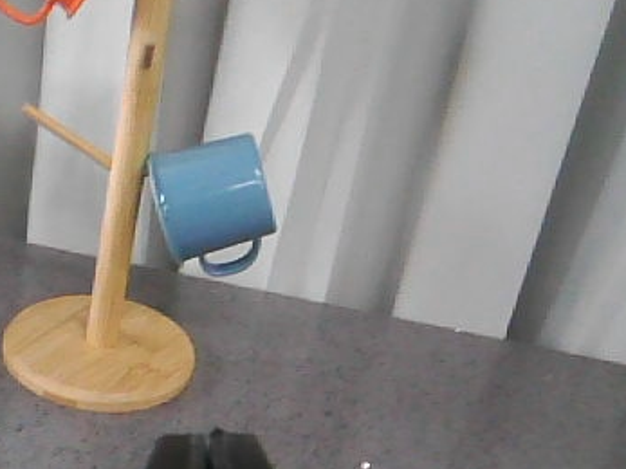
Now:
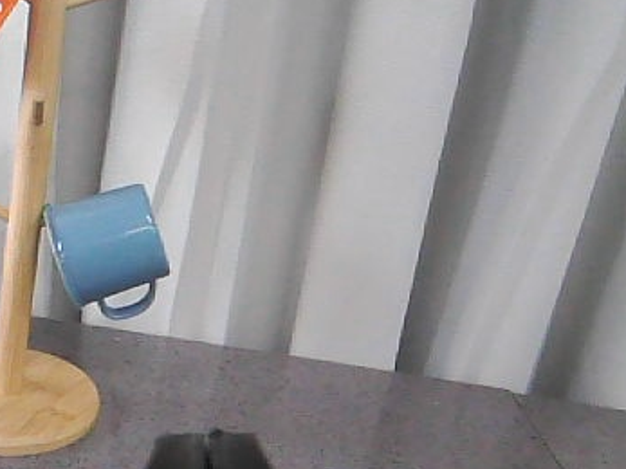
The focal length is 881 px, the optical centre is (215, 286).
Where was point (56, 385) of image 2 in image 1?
[152, 339]
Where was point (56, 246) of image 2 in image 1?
[159, 197]
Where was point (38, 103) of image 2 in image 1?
[149, 46]
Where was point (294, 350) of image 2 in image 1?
[399, 312]
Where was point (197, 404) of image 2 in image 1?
[295, 366]
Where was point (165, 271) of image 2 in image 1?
[270, 229]
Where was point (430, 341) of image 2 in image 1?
[547, 309]
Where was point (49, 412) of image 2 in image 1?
[143, 368]
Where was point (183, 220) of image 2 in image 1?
[290, 170]
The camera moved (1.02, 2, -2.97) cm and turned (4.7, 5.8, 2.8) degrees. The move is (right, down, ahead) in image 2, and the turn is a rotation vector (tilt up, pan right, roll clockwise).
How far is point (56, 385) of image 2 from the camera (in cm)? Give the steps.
Same point in image 1: (152, 339)
Lens distortion: small
Corrected for the turn = (152, 339) rotated by (-4.7, -5.8, -2.8) degrees = (65, 419)
Disparity in y = 419 - 385 = 34 px
Pixels from centre = 419 - 286 = 133 px
Depth = (focal length · move down - pixels from centre · move ahead) / disparity = (881 · 2 - 133 · (-2.97)) / 34 = (1762 - (-395.01)) / 34 = 2157.01 / 34 = 63.4 cm
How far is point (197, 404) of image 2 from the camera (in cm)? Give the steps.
Same point in image 1: (295, 366)
Lens distortion: small
Corrected for the turn = (295, 366) rotated by (-4.7, -5.8, -2.8) degrees = (212, 437)
Disparity in y = 437 - 404 = 33 px
Pixels from centre = 437 - 286 = 151 px
Depth = (focal length · move down - pixels from centre · move ahead) / disparity = (881 · 2 - 151 · (-2.97)) / 33 = (1762 - (-448.47)) / 33 = 2210.47 / 33 = 67.0 cm
